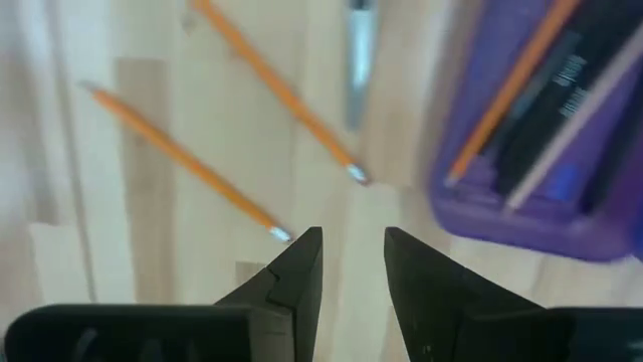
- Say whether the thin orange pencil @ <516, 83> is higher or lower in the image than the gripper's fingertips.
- The thin orange pencil @ <516, 83> is higher in the image.
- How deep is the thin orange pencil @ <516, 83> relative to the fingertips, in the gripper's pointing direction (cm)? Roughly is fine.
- The fingertips would come level with the thin orange pencil @ <516, 83> after a forward move of 12 cm.
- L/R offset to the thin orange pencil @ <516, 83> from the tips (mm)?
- To be in line with the thin orange pencil @ <516, 83>, the fingertips should slide 114 mm to the right.
